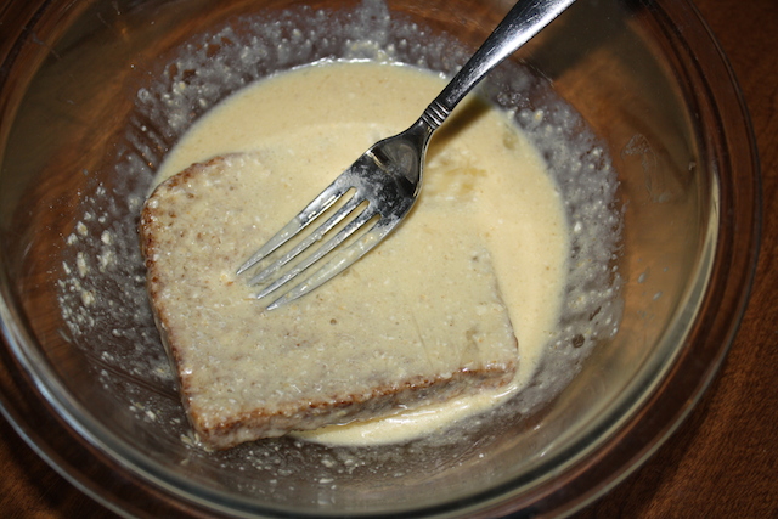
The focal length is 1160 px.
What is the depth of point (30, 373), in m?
0.293
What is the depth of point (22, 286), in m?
0.310
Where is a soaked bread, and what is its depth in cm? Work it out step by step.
Location: (322, 332)
Opposite edges: (147, 277), (516, 357)
Apparent size = sqrt((516 - 147)^2 + (357 - 277)^2) = 378 px
True size: about 10.8 cm
Depth = focal length * true size / apparent size = 1160 * 10.8 / 378 = 33.1 cm
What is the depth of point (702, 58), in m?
0.326
